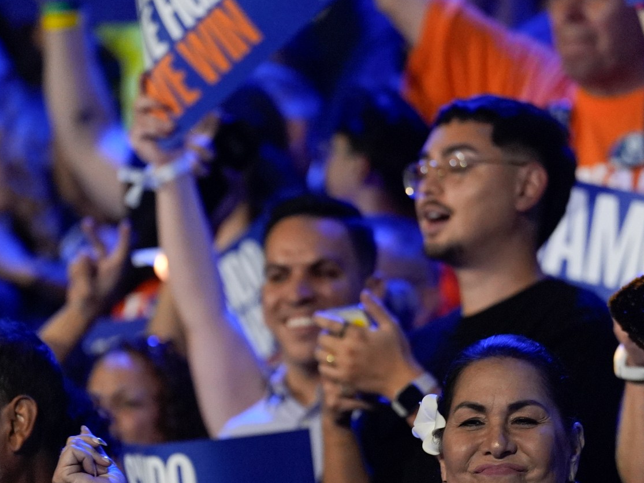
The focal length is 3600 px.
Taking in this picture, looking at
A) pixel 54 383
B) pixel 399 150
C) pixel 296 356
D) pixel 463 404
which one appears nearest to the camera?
pixel 463 404

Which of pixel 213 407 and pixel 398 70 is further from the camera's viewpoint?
pixel 398 70

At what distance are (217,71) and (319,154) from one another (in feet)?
13.5

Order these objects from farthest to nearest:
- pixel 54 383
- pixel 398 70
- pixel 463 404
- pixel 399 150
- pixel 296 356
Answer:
pixel 398 70 → pixel 399 150 → pixel 296 356 → pixel 54 383 → pixel 463 404

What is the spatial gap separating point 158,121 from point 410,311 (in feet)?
2.96

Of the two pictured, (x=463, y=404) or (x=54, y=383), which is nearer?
(x=463, y=404)

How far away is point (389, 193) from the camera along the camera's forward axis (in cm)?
1143

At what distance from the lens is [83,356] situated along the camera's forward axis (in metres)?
11.4

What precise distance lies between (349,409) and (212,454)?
1164 millimetres

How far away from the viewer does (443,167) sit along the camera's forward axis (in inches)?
340

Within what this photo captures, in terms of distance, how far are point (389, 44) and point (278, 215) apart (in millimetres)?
4312

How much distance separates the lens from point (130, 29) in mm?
16825

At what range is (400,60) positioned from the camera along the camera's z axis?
14038 mm

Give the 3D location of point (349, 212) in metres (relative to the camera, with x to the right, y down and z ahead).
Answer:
(0.07, -0.08, 9.67)

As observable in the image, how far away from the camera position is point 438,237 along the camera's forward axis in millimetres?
8516

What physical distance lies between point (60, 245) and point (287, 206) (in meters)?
6.20

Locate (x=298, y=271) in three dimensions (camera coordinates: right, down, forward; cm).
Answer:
(-6, 8, 954)

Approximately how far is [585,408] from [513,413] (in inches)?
68.6

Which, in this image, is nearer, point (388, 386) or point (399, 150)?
point (388, 386)

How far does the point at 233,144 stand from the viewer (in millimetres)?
11651

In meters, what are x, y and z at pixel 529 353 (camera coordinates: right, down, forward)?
(0.36, 0.20, 6.25)

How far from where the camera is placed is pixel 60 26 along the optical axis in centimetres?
1272

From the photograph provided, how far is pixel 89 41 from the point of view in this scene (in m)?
14.7
